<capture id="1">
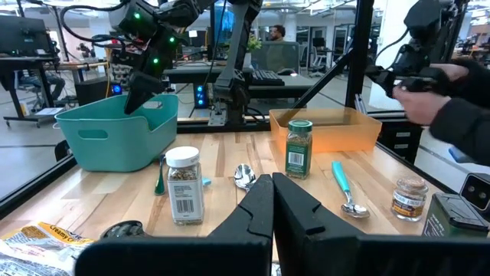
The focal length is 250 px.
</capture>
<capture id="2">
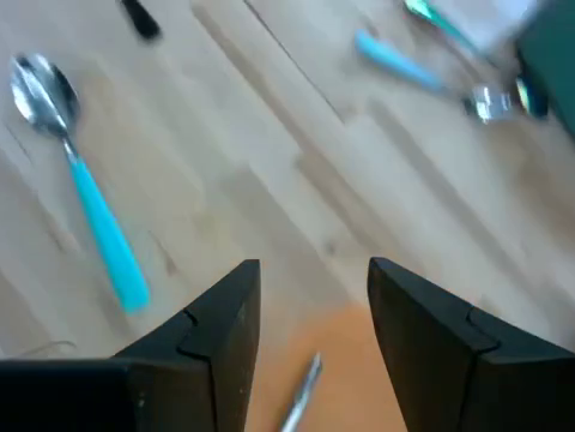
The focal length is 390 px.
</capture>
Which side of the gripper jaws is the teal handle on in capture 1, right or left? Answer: right
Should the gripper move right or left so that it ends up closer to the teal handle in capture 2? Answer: left
